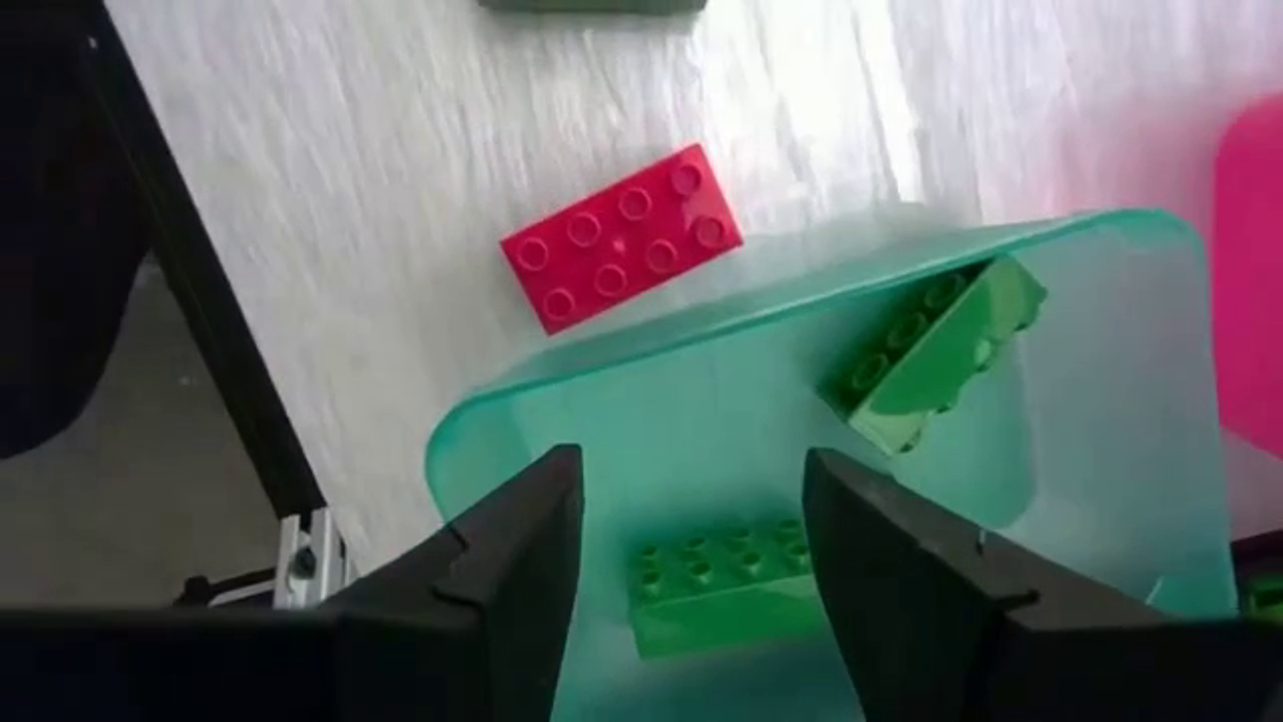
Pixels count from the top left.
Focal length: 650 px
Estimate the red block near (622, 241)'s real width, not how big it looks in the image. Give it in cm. 3.0 centimeters, roughly.
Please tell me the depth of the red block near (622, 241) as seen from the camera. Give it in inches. Depth: 7.4 inches.
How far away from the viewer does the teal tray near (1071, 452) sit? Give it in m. The camera is 0.213 meters from the teal tray near (1071, 452).
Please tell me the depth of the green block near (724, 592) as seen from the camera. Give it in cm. That's 20.0 centimeters.
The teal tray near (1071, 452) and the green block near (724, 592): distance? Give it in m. That's roughly 0.124 meters.
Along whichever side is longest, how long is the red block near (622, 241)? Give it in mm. Looks like 63 millimeters.
